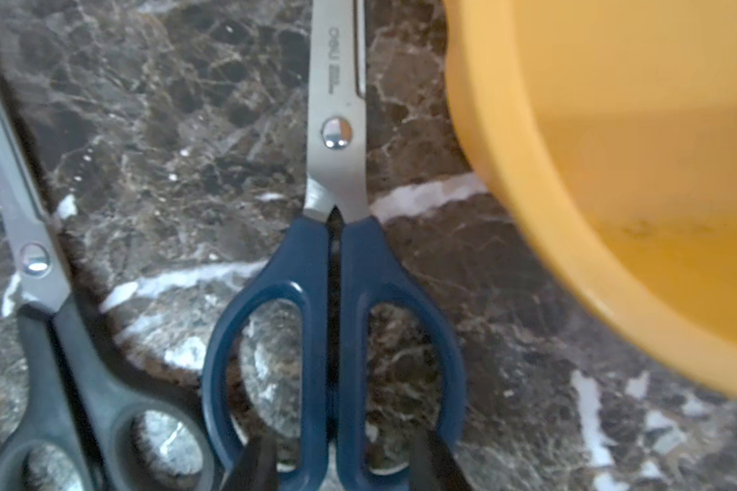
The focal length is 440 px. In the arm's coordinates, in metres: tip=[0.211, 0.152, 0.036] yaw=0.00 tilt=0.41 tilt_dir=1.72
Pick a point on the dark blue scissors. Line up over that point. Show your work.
Dark blue scissors: pixel (294, 277)
Spot straight below the gripper: (343, 415)
Gap right in the image: about -0.013 m
Gap up in the image: about 0.033 m
Image right, in the arm's axes = (cos(yaw), sin(yaw)) = (cos(0.00), sin(0.00)) = (1.000, 0.000)
Image up, in the arm's axes = (-sin(yaw), cos(yaw)) = (0.000, 1.000)
Move = gap right * image right + gap up * image up = -0.013 * (1.000, 0.000) + 0.033 * (0.000, 1.000) = (-0.013, 0.033) m
Goal = tip + move = (0.211, 0.152) + (-0.013, 0.033) = (0.198, 0.185) m
Length of the move = sqrt((-0.013)^2 + 0.033^2) = 0.035 m
Lined up before moving (within 0.02 m)? 0.035 >= 0.02, so no
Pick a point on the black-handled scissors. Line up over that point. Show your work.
Black-handled scissors: pixel (91, 393)
Spot straight below the gripper: (343, 415)
Gap right in the image: about -0.068 m
Gap up in the image: about 0.002 m
Image right, in the arm's axes = (cos(yaw), sin(yaw)) = (cos(0.00), sin(0.00)) = (1.000, 0.000)
Image up, in the arm's axes = (-sin(yaw), cos(yaw)) = (0.000, 1.000)
Move = gap right * image right + gap up * image up = -0.068 * (1.000, 0.000) + 0.002 * (0.000, 1.000) = (-0.068, 0.002) m
Goal = tip + move = (0.211, 0.152) + (-0.068, 0.002) = (0.143, 0.154) m
Length of the move = sqrt((-0.068)^2 + 0.002^2) = 0.068 m
Lined up before moving (within 0.02 m)? 0.068 >= 0.02, so no
